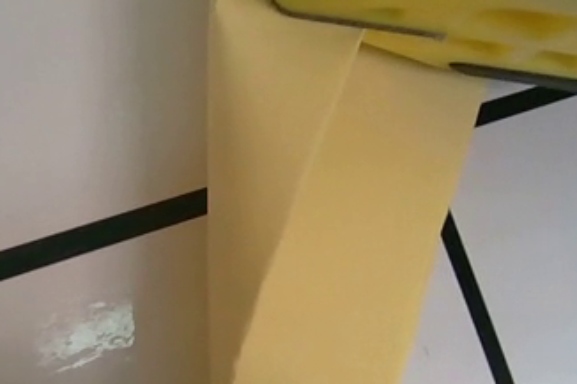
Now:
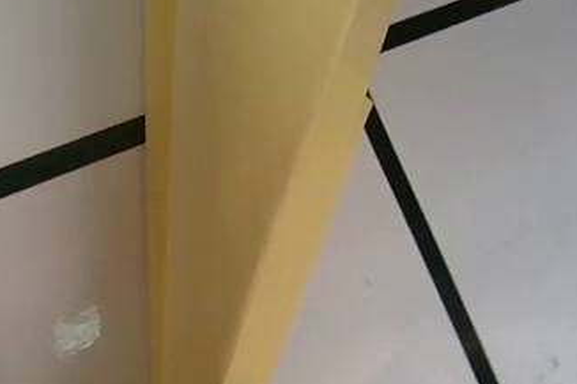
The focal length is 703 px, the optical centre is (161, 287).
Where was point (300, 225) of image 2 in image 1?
[365, 290]
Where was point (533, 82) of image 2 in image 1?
out of view
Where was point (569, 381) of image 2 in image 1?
out of view
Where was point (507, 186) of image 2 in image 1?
[554, 265]
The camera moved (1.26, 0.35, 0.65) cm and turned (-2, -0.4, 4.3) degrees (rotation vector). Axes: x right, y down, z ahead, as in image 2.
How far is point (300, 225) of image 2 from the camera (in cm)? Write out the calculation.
Match in image 1: (365, 290)
Lens distortion: small
With the camera's turn undone = (365, 290) rotated by (2, 0.4, -4.3) degrees = (369, 250)
Shift in x = 369 - 300 = 69 px
Pixels from centre = 369 - 161 = 208 px
Depth = (focal length * move right - pixels from centre * move ahead) / shift = (703 * 1.26 - 208 * 0.65) / 69 = (885.78 - 135.2) / 69 = 750.58 / 69 = 10.9 cm
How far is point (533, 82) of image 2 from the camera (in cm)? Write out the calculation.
Match in image 1: out of view, so can't triangulate
Depth by eye ≈ 12.6 cm
